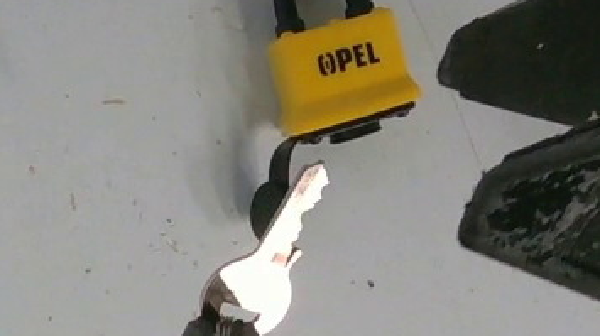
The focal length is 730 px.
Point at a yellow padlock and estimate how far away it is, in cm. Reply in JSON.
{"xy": [345, 85], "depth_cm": 24.8}
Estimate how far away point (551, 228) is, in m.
0.097
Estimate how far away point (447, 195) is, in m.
0.302
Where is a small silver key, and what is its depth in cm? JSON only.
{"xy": [250, 287], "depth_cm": 14.7}
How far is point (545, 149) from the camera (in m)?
0.095
